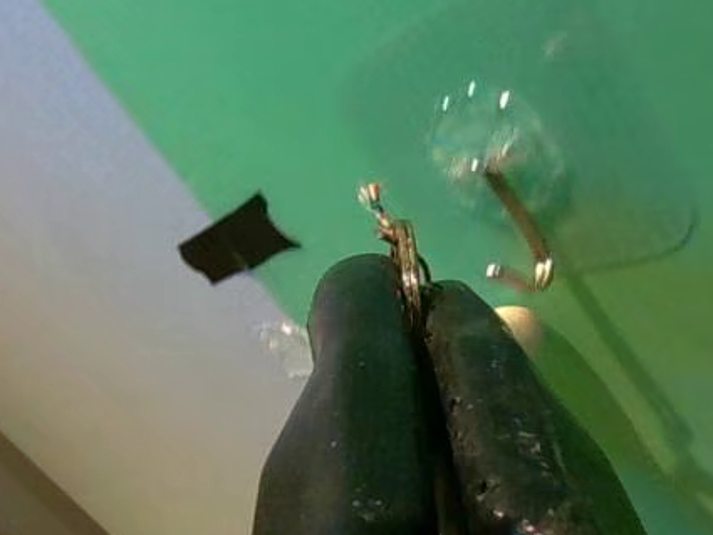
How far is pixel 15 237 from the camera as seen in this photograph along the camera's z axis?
0.37 meters

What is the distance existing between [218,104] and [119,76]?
0.148 ft

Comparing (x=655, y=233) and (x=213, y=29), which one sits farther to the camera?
(x=213, y=29)

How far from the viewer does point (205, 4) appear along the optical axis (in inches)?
6.44

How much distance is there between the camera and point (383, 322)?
0.257 ft

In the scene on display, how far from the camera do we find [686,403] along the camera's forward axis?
0.15 m

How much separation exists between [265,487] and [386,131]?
0.336ft

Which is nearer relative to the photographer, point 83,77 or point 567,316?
point 567,316

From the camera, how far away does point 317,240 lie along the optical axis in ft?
0.65

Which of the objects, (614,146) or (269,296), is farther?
(269,296)

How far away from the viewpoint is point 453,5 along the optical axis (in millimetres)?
123

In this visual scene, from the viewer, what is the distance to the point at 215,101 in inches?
7.35

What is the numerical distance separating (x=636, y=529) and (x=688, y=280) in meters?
0.08

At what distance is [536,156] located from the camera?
0.13m

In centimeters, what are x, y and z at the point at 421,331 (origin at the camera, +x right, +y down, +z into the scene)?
(0.8, 0.8, 8.5)

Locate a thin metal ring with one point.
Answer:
(398, 247)

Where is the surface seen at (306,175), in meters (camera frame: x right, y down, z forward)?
(-0.014, -0.025, 0.181)

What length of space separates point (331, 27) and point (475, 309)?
8.2 cm
